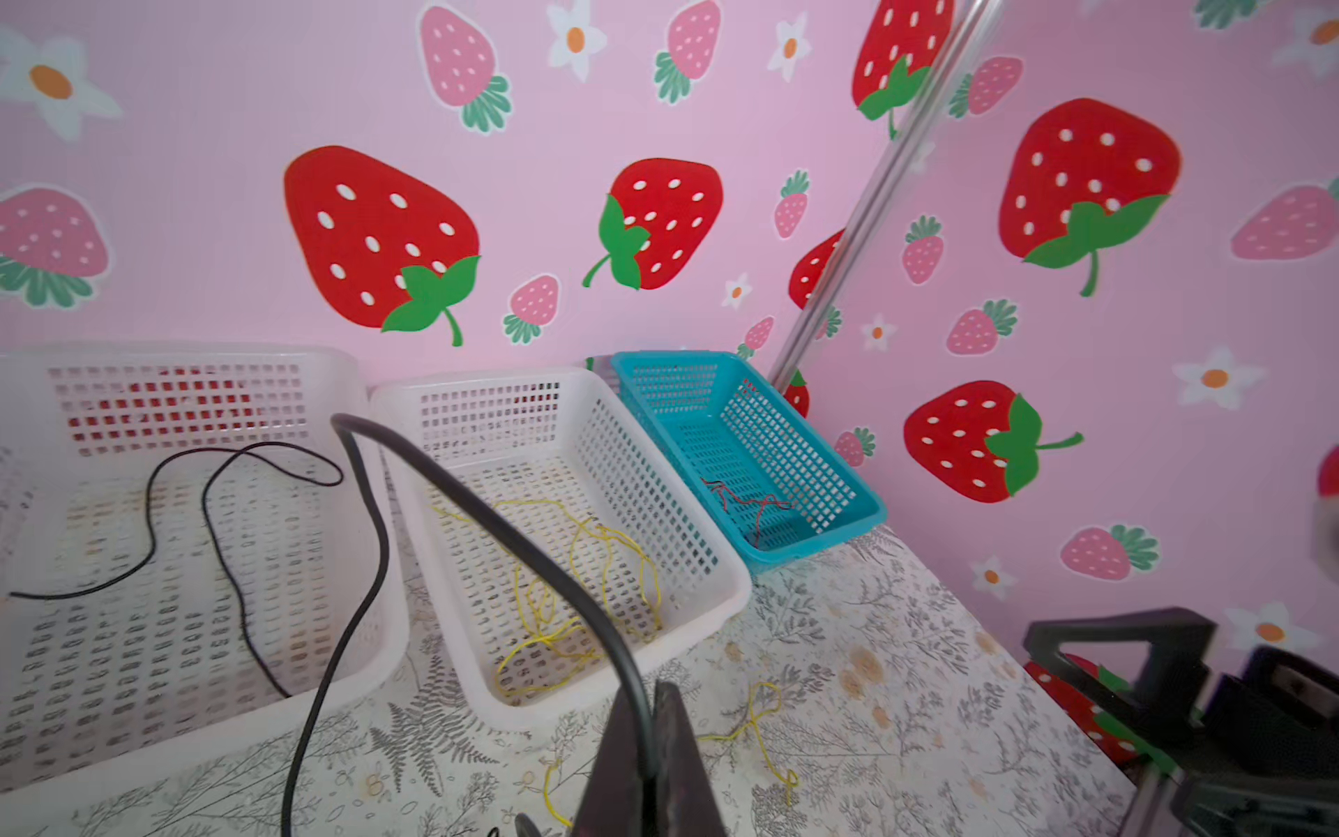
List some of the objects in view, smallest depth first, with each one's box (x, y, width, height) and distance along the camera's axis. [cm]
1. yellow string: [432, 499, 231, 199], 46.4 cm
2. white plastic basket: [372, 368, 379, 362], 62.2 cm
3. blue plastic basket: [612, 352, 274, 220], 81.0 cm

